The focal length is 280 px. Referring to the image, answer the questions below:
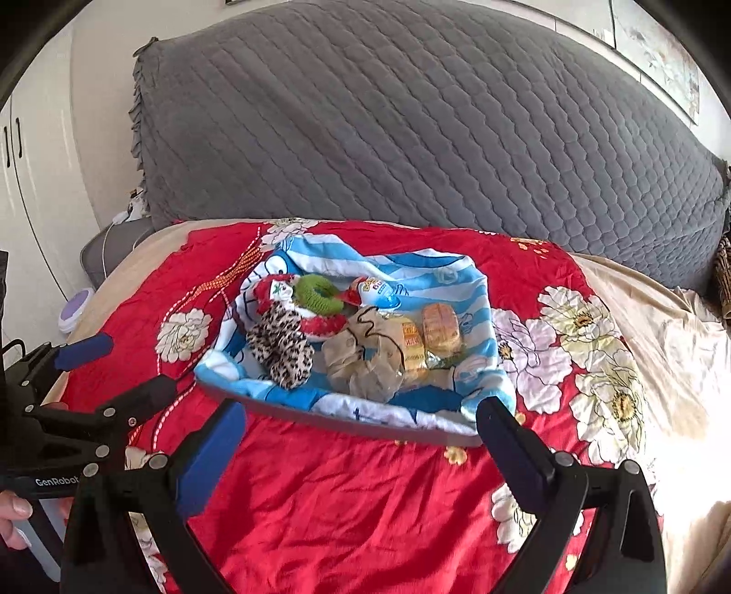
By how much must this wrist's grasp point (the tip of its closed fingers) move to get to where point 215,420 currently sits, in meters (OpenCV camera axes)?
(-0.055, 0.000, -0.042)

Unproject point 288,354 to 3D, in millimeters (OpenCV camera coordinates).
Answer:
(-67, 31, 245)

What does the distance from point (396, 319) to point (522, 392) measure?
15.9 cm

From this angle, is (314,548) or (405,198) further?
(405,198)

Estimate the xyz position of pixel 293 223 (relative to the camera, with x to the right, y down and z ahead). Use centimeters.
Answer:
(-13.9, -19.0, 52.3)

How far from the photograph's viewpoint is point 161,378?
12.2cm

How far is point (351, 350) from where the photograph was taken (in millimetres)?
260

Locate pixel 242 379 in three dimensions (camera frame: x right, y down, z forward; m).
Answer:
(-0.115, 0.057, 0.246)

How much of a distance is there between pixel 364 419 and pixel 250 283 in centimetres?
23.4

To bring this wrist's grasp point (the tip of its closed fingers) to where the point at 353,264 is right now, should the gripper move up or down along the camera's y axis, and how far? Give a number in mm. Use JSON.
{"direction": "up", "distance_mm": 107}

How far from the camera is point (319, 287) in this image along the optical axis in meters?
0.34

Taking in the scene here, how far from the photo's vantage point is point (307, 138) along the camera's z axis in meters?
0.49

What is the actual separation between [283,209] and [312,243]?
0.29 metres

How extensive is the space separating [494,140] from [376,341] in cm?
50.1

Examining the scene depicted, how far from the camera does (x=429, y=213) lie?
0.56 m

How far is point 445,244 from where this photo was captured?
0.45 m

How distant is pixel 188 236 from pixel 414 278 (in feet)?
1.59

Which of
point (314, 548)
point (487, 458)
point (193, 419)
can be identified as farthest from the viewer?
point (193, 419)

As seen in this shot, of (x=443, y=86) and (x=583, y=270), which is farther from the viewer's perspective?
(x=583, y=270)

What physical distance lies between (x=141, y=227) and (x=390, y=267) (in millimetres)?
864

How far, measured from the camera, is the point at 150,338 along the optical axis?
315 mm

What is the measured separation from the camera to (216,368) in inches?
10.14

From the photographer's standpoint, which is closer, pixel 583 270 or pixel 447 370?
pixel 447 370

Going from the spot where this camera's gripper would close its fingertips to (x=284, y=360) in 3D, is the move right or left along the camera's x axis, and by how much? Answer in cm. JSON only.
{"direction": "left", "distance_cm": 7.3}

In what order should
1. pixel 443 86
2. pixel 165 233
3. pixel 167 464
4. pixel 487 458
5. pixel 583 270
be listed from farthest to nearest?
pixel 165 233 → pixel 583 270 → pixel 443 86 → pixel 487 458 → pixel 167 464

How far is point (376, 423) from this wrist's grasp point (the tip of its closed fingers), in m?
0.10

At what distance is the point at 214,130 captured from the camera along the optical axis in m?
0.47
